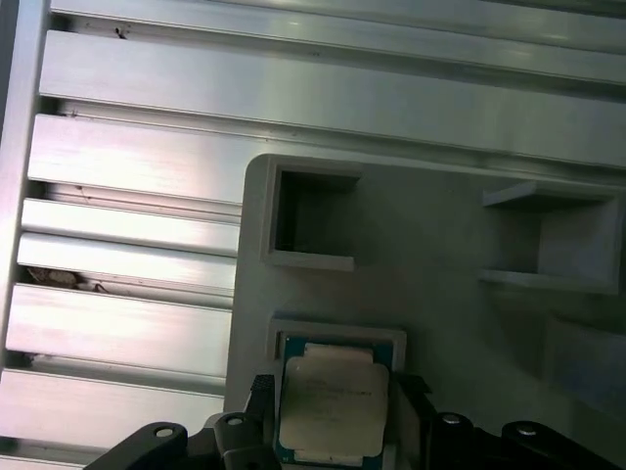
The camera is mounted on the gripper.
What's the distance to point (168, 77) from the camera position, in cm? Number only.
17.9
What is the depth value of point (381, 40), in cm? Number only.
18.0
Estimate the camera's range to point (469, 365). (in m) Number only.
0.172
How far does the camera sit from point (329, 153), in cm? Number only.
18.1
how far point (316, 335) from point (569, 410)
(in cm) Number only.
12.1
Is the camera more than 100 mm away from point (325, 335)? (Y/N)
Y
